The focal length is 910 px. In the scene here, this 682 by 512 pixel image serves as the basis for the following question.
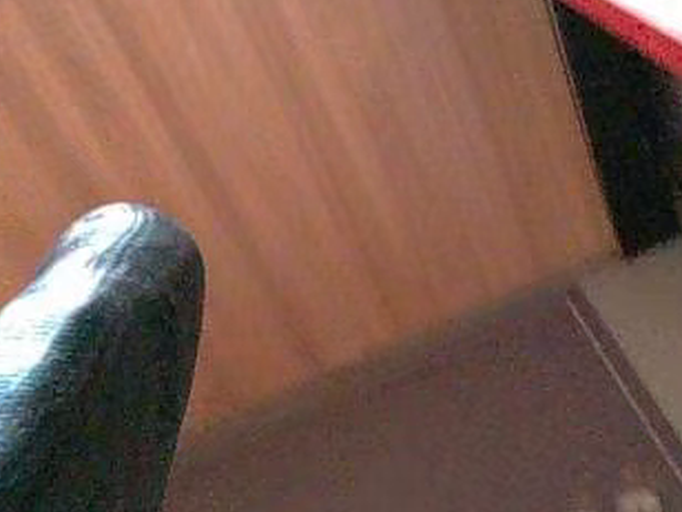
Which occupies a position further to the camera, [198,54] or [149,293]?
[198,54]

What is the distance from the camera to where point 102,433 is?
74 millimetres

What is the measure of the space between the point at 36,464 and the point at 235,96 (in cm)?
99.7

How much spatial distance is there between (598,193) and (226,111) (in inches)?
19.41

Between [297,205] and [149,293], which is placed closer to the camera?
[149,293]

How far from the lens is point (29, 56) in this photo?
3.262 ft

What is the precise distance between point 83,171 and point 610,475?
2.271 feet

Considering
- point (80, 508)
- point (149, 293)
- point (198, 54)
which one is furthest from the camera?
point (198, 54)

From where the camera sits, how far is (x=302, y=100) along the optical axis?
1045 millimetres

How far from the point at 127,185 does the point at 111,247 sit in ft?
3.359

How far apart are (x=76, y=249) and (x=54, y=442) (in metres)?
0.025

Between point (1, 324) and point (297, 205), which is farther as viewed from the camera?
point (297, 205)

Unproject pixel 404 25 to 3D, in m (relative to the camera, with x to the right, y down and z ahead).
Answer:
(0.072, -0.263, 1.006)

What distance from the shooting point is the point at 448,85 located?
3.437 feet

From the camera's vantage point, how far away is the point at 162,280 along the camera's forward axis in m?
0.093

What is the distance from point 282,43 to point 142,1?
154 millimetres

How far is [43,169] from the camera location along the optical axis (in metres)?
1.065

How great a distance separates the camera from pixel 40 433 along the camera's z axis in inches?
2.64

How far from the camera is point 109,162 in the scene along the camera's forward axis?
3.504 ft

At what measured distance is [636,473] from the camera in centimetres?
96.2

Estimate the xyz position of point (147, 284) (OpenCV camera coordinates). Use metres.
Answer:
(-0.019, 0.003, 0.090)

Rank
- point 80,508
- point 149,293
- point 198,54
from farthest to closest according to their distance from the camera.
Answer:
point 198,54, point 149,293, point 80,508

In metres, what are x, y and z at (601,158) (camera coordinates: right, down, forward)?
(0.337, -0.127, 1.128)
